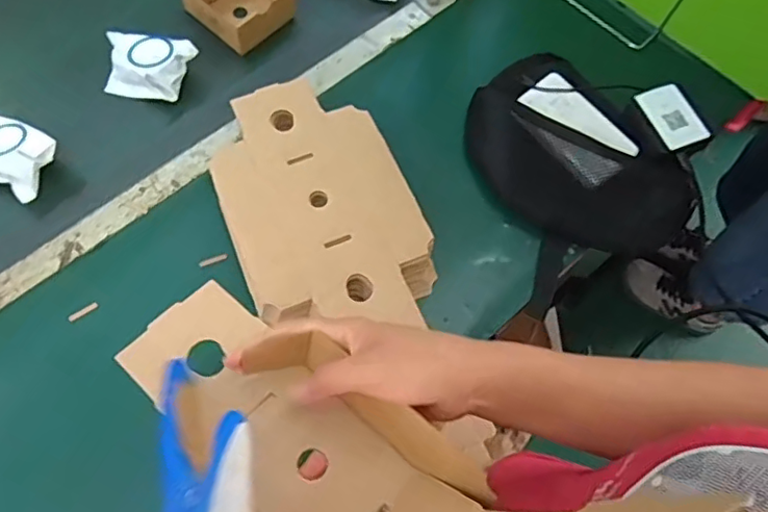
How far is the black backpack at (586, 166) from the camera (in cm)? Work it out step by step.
Edges: (476, 89), (672, 241)
Real span ~ 28.6 cm
Span in the image = sqrt((672 - 476)**2 + (241 - 89)**2) = 248 px
Focal length ~ 600 px
Distance from the camera = focal length * real span / span in the image = 600 * 28.6 / 248 = 69.2 cm
